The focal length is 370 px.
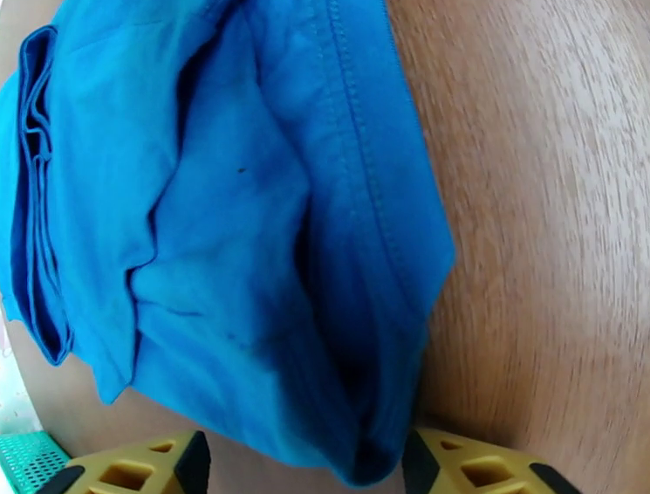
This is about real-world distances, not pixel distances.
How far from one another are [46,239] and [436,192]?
0.201 meters

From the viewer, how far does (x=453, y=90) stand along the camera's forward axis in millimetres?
77

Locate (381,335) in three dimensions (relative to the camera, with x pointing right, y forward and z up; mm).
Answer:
(14, 87, -21)

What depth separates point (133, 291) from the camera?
0.401 ft

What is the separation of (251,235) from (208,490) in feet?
0.500

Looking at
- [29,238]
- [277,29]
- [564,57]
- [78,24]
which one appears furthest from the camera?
[29,238]

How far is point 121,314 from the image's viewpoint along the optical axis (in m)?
0.129

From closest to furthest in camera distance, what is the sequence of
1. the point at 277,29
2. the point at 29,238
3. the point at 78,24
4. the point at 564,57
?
the point at 564,57 < the point at 277,29 < the point at 78,24 < the point at 29,238

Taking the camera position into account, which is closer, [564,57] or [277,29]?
[564,57]

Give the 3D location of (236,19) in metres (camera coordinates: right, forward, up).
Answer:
(-0.026, 0.092, 0.069)

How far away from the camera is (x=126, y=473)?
0.062m

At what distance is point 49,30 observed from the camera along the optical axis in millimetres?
142

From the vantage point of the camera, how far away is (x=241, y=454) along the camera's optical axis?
0.439 feet

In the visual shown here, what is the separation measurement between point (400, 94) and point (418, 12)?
0.025m

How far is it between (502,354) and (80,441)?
376mm

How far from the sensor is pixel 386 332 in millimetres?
86

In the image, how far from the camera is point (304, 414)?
3.49 inches

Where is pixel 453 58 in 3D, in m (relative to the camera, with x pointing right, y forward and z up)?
(0.031, 0.075, 0.046)

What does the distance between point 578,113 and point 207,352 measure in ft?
0.405

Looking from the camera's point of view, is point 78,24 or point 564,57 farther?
point 78,24

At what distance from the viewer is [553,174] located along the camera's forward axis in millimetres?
70

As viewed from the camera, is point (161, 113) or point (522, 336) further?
point (161, 113)

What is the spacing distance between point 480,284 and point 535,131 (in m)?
0.039
